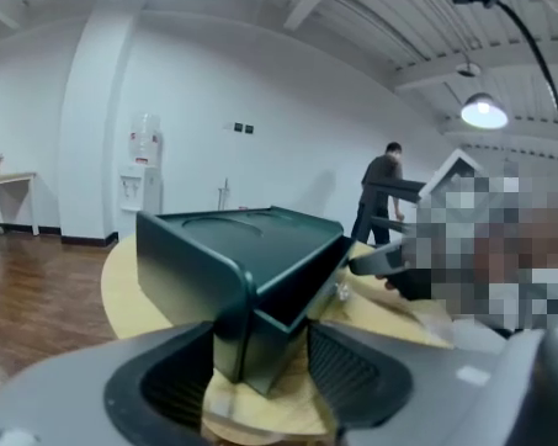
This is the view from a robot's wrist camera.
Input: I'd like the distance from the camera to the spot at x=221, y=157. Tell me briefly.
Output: The depth is 176 cm.
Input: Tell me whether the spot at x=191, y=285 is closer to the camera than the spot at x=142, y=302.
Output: yes
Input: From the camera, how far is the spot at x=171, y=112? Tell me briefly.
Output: Maybe 146 cm.
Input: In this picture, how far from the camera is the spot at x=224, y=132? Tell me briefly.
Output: Looks like 171 cm.
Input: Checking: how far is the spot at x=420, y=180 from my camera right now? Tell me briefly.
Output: Depth: 304 cm.
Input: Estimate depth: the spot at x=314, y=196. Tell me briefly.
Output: 228 cm, roughly.
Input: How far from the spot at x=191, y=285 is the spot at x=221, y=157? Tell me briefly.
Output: Roughly 187 cm.
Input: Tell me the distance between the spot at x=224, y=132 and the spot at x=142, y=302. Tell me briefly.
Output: That's roughly 190 cm.
